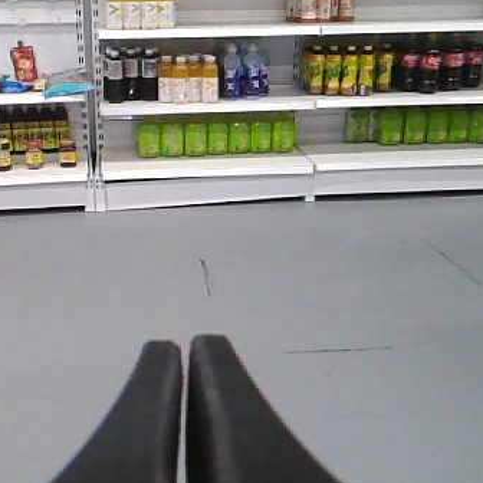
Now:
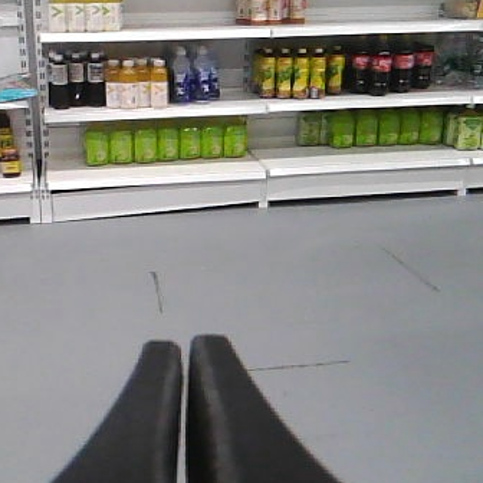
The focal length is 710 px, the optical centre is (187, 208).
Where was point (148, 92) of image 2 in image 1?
[200, 88]
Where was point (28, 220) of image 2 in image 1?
[83, 208]
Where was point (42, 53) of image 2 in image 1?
[99, 50]
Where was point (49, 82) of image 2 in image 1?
[105, 77]
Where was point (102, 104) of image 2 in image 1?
[155, 98]
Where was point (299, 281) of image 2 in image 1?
[343, 271]
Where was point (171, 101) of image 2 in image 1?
[222, 96]
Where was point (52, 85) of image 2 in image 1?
[107, 80]
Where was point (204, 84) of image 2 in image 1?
[254, 80]
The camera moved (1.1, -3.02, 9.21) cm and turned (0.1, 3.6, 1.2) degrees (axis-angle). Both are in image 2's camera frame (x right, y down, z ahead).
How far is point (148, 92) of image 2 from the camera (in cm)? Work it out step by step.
Match in image 1: (200, 88)
Lens distortion: small
Without the rotation = (200, 88) rotated by (-0.1, -3.6, -1.2) degrees = (153, 89)
Shift in x = 153 - 148 = 5 px, too small to triangulate
Depth by eye ≈ 269.5 cm
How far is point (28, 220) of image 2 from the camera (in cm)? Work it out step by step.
Match in image 1: (83, 208)
Lens distortion: small
Without the rotation = (83, 208) rotated by (-0.1, -3.6, -1.2) degrees = (37, 212)
Shift in x = 37 - 28 = 9 px, too small to triangulate
Depth by eye ≈ 270.8 cm
